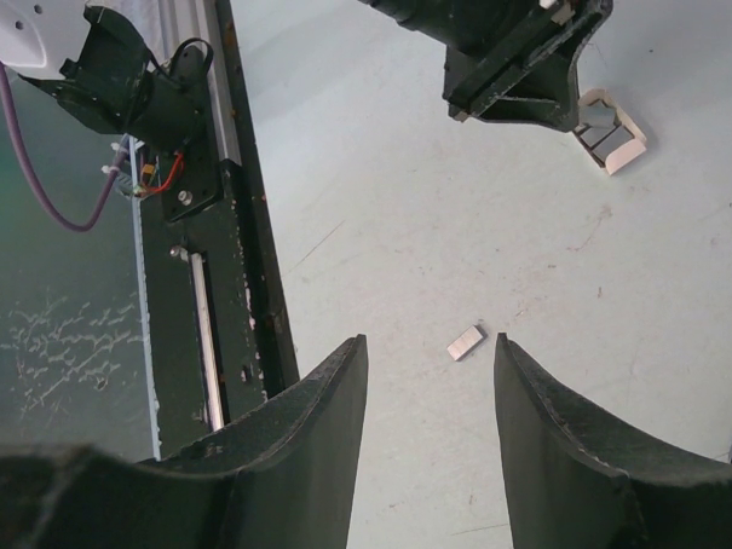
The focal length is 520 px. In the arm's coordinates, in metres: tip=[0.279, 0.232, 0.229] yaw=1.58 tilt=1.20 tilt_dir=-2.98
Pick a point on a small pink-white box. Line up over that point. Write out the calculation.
Small pink-white box: at (610, 131)
Going straight down, the gripper lands at: (554, 399)
Gap right in the image ≈ 0.053 m
Gap up in the image ≈ 0.183 m
Image right, in the arm's axes = (cos(yaw), sin(yaw)) = (cos(1.58), sin(1.58)) = (-0.009, 1.000)
Image up, in the arm's axes = (-sin(yaw), cos(yaw)) = (-1.000, -0.009)
Move = gap right × image right + gap up × image up = 0.053 × (-0.009, 1.000) + 0.183 × (-1.000, -0.009) = (-0.183, 0.051) m
Target = tip + move = (0.279, 0.232) + (-0.183, 0.051) = (0.096, 0.283) m
Length of the move = √((-0.183)² + 0.051²) = 0.190 m
Lined up already (within 0.02 m)? 0.190 ≥ 0.02, so no
